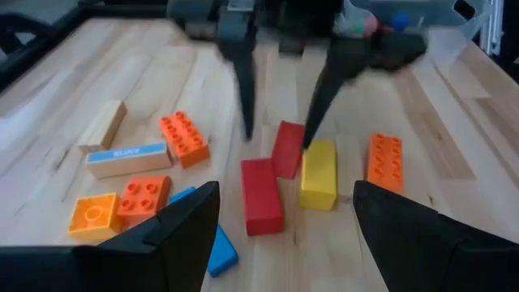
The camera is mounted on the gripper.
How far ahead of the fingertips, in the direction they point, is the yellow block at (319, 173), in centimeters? 11.3
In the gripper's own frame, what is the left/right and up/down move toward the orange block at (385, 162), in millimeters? right 108; down 43
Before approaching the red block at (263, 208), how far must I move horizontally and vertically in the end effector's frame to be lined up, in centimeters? left 0.9; down 6.2
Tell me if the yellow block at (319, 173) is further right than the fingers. yes
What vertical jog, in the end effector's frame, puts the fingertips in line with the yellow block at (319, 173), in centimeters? down 4.5
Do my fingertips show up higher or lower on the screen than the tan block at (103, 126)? lower
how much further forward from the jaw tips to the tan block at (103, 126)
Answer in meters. 0.186
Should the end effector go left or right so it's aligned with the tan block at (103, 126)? left
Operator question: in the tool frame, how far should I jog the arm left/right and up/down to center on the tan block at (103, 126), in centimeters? left 18.8; down 2.1
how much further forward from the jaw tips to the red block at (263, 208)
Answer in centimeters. 8.5
